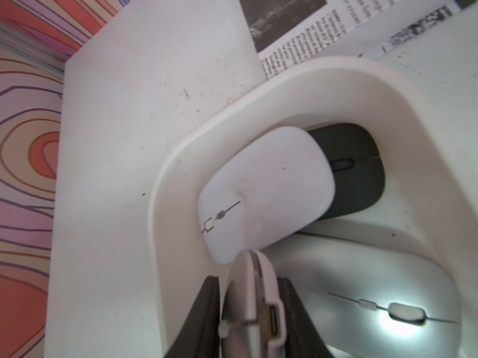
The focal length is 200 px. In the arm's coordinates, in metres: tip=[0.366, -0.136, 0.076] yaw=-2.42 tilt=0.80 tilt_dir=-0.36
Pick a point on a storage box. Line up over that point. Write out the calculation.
Storage box: at (185, 149)
Spot straight below the gripper: (255, 289)
Error right in the picture ≈ -0.054 m
Error up in the picture ≈ 0.075 m
Picture right, in the arm's axes = (cos(yaw), sin(yaw)) = (cos(-2.42), sin(-2.42)) = (-0.751, -0.661)
Picture up, in the arm's axes = (-sin(yaw), cos(yaw)) = (0.661, -0.751)
Move = error right × picture right + error up × picture up = -0.054 × (-0.751, -0.661) + 0.075 × (0.661, -0.751) = (0.090, -0.021) m
Goal = tip + move = (0.366, -0.136) + (0.090, -0.021) = (0.456, -0.157) m
Length of the move = √(0.090² + (-0.021)²) = 0.092 m
Lined up already (within 0.02 m)? 0.092 ≥ 0.02, so no
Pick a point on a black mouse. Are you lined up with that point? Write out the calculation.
Black mouse: at (356, 174)
Spot straight below the gripper: (255, 289)
Error right in the picture ≈ 0.048 m
Error up in the picture ≈ 0.056 m
Picture right, in the arm's axes = (cos(yaw), sin(yaw)) = (cos(-2.42), sin(-2.42)) = (-0.751, -0.661)
Picture up, in the arm's axes = (-sin(yaw), cos(yaw)) = (0.661, -0.751)
Move = error right × picture right + error up × picture up = 0.048 × (-0.751, -0.661) + 0.056 × (0.661, -0.751) = (0.001, -0.074) m
Goal = tip + move = (0.366, -0.136) + (0.001, -0.074) = (0.367, -0.210) m
Length of the move = √(0.001² + (-0.074)²) = 0.074 m
Lined up (within 0.02 m)? 0.074 ≥ 0.02, so no
